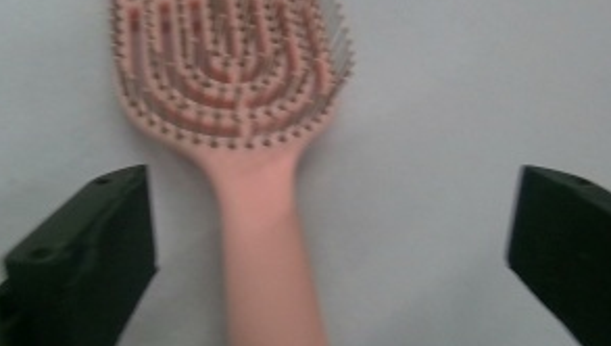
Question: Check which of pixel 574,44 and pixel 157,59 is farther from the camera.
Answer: pixel 574,44

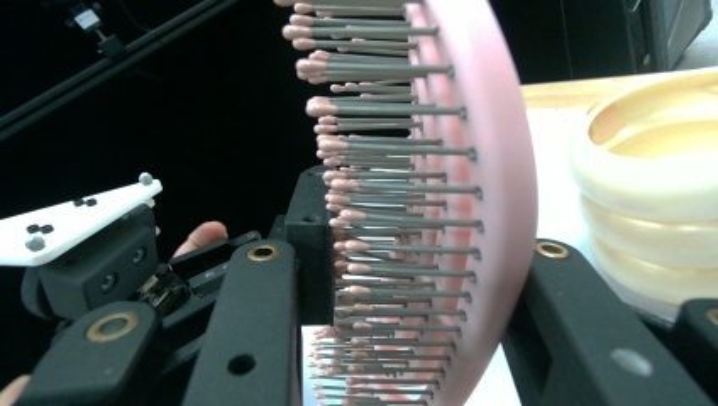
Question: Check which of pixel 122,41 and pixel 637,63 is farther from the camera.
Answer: pixel 637,63

